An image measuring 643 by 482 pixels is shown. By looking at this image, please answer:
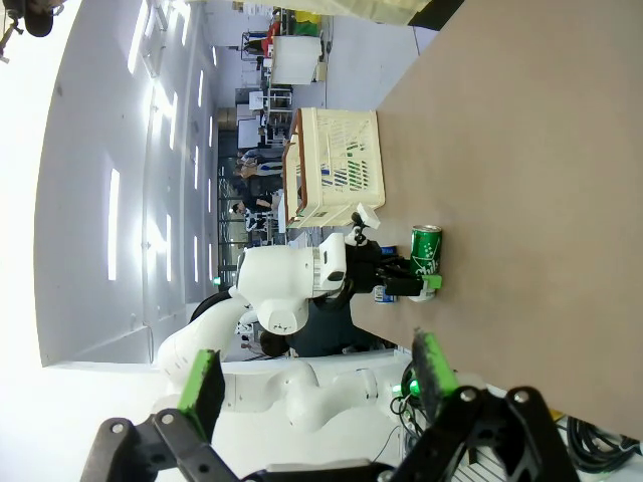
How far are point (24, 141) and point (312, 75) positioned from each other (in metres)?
4.064

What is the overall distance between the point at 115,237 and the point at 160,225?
1081 mm

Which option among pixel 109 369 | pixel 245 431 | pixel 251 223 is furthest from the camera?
pixel 251 223

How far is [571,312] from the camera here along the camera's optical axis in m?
0.335

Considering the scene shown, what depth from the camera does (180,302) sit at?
14.820 feet

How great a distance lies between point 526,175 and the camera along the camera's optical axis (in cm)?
40.0

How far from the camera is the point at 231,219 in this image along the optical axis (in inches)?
198.49

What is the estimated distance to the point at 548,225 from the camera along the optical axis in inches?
14.56

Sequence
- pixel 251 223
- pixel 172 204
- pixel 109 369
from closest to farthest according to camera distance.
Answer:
pixel 109 369, pixel 172 204, pixel 251 223

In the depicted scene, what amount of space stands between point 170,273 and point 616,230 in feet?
15.106

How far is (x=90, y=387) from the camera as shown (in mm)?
1645

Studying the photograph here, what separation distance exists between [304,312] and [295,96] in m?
5.507

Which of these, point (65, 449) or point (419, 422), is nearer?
point (419, 422)

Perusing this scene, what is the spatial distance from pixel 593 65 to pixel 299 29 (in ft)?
17.499

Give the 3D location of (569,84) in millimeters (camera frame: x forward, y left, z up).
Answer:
(306, -273, 180)

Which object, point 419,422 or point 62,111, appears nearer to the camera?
point 419,422

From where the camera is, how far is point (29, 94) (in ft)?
5.561

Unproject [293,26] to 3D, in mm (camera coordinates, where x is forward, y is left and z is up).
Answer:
(4599, 413, 3219)

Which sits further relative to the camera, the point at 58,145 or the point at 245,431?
the point at 58,145

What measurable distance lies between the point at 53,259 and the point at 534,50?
2.687 m

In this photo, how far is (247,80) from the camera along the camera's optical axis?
17.085 feet

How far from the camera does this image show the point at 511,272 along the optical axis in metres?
0.442

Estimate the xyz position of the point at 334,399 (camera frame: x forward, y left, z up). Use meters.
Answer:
(0.920, -0.032, -0.409)
